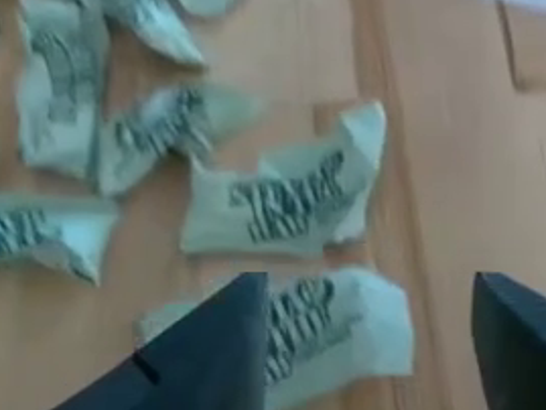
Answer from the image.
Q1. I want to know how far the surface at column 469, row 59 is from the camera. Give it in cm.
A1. 18.4

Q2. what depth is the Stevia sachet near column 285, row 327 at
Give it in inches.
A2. 5.9

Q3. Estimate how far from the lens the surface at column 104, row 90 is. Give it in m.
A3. 0.184

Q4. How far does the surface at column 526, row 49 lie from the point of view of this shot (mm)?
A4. 184

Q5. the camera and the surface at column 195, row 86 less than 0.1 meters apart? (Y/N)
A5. N.

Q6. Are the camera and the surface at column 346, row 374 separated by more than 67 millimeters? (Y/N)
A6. Y.

